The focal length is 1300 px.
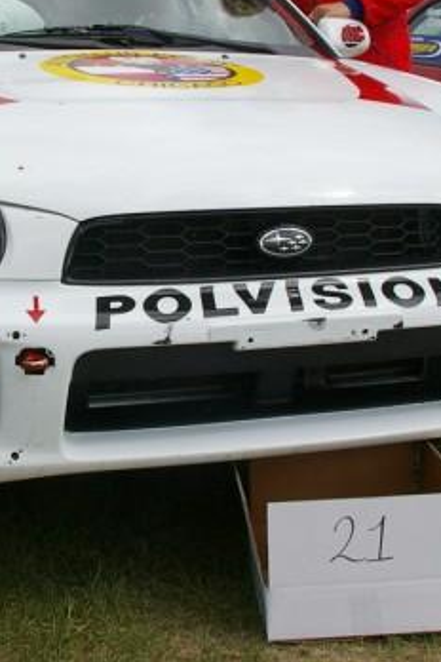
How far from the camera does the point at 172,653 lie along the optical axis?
250cm

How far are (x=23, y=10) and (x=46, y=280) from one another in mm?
1300

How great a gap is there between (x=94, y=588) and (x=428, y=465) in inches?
30.0

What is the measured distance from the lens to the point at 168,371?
2.41 meters

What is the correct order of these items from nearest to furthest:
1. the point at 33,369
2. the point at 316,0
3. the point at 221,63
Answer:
the point at 33,369 < the point at 221,63 < the point at 316,0

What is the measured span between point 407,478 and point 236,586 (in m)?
0.44

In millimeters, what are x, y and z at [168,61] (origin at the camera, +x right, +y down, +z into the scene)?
(-129, -667, 3202)

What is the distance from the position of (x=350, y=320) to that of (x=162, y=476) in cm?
100

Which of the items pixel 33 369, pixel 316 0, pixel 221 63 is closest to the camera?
pixel 33 369

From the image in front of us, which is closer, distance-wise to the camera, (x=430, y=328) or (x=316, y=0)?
(x=430, y=328)

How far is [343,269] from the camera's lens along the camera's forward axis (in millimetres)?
2609

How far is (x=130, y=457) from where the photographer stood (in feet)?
7.96

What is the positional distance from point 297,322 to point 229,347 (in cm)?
14

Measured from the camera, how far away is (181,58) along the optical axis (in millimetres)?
3285

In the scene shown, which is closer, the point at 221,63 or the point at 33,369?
the point at 33,369

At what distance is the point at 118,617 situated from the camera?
2.62m

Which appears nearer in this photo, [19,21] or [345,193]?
[345,193]

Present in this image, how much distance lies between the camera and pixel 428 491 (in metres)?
2.87

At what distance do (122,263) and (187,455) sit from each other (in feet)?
1.24

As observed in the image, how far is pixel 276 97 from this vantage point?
2957mm

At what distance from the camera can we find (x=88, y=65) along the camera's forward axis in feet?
10.0

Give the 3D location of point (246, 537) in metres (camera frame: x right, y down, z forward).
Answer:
(0.06, 0.47, 3.05)

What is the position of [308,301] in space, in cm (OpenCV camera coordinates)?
(17, -6, 250)
